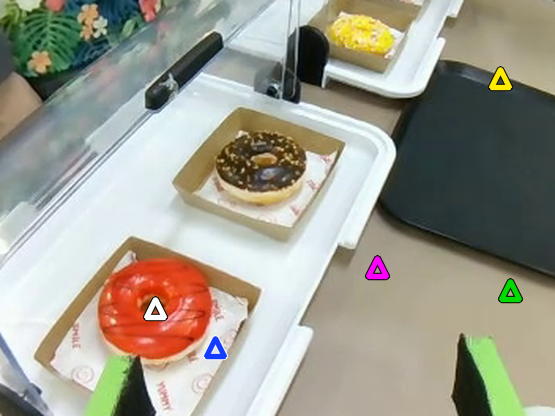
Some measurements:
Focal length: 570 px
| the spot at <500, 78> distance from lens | 771 mm. |
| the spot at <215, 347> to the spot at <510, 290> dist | 290 mm. |
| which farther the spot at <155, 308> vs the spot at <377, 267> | The spot at <377, 267>. |
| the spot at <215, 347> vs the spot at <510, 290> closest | The spot at <215, 347>. |
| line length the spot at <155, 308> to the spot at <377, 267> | 212 mm. |
